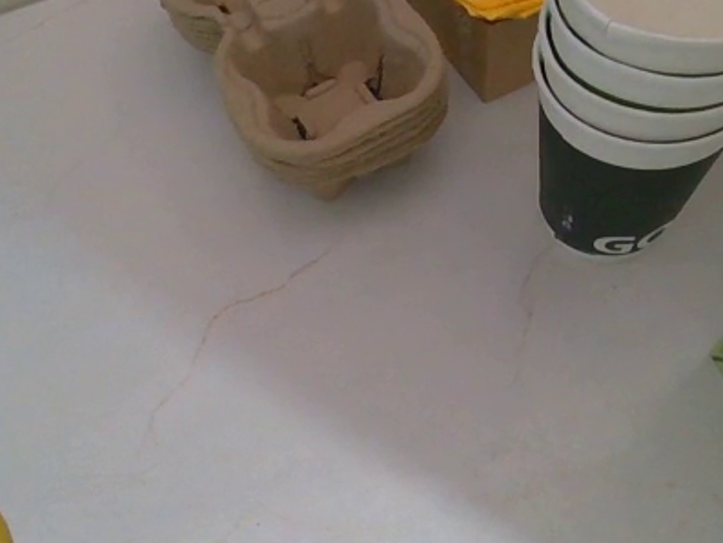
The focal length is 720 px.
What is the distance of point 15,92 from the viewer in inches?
18.41

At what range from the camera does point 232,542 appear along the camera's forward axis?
1.032ft

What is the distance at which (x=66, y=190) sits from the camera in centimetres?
42.2

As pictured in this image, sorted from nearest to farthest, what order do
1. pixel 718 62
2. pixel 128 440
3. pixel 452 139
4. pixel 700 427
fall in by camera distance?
pixel 718 62, pixel 700 427, pixel 128 440, pixel 452 139

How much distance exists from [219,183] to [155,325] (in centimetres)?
9.2

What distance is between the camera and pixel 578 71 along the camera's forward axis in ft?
0.825

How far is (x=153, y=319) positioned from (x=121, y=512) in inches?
3.84

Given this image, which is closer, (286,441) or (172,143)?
(286,441)

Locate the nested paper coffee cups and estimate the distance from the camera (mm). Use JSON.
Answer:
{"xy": [678, 40], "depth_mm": 217}

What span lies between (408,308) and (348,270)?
0.039 m

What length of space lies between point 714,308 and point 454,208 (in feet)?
0.448

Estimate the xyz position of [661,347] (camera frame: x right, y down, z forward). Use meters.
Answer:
(0.140, 0.035, 0.334)

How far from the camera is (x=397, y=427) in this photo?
1.086ft

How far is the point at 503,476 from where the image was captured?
1.032 feet

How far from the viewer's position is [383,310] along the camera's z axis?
0.360m

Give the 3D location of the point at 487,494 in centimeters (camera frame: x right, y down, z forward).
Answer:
(5.5, 9.7, 31.2)

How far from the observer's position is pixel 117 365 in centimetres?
36.3

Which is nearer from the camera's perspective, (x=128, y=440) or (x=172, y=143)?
(x=128, y=440)

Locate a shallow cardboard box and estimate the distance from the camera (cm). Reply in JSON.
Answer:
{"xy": [474, 30], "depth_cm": 37.8}
